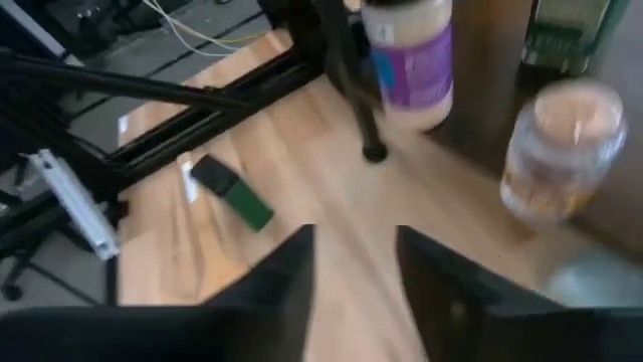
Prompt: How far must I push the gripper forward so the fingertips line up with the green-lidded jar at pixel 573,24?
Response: 12.1 cm

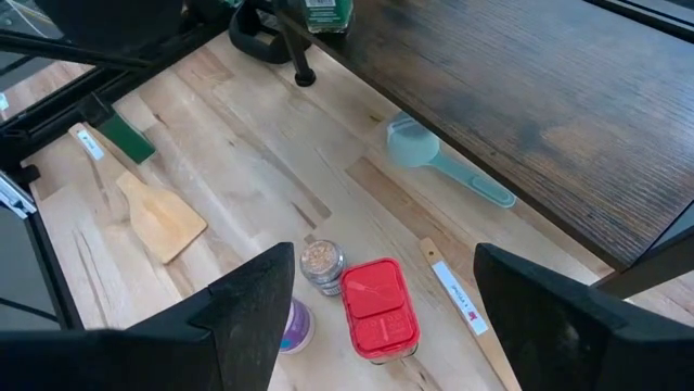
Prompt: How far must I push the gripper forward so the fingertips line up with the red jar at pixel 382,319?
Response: 10.7 cm

